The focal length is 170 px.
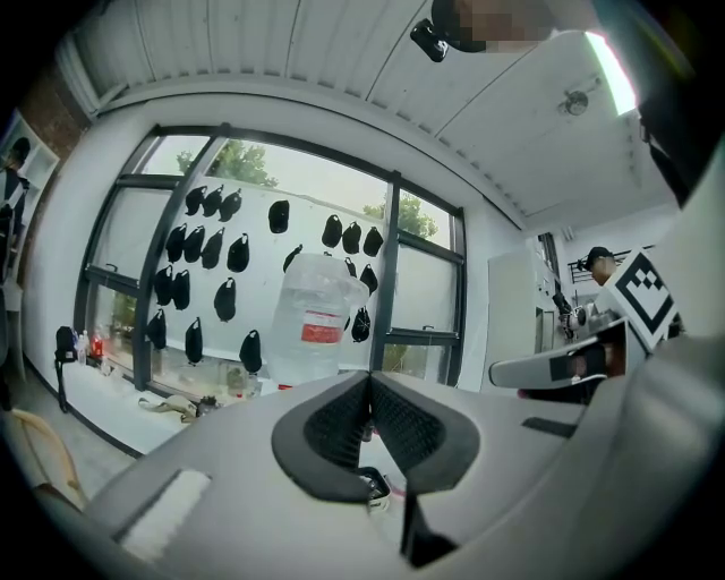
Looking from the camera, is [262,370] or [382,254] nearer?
[262,370]

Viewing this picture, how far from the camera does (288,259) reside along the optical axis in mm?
1094

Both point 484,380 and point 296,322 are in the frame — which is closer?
point 296,322

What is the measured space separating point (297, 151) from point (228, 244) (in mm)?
1000

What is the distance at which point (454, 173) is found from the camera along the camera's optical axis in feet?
4.575

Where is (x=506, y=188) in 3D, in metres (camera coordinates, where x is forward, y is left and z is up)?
(1.543, -1.742, 1.236)

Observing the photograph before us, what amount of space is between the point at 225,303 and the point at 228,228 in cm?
51.0

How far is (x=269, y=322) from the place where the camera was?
1014mm

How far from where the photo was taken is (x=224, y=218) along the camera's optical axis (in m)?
0.945

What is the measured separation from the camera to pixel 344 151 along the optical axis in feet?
4.223

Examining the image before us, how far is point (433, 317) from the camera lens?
146.5cm

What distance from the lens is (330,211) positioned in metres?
1.239

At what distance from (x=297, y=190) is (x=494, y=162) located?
77.61 inches

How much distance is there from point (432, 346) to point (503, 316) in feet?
2.261

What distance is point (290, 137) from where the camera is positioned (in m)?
1.143

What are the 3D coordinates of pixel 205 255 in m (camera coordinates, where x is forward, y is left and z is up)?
(0.883, 1.049, 0.228)

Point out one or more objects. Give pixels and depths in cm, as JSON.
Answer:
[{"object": "bottle", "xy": [315, 322], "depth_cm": 53.0}]

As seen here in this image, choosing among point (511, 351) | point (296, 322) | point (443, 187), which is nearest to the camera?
point (296, 322)
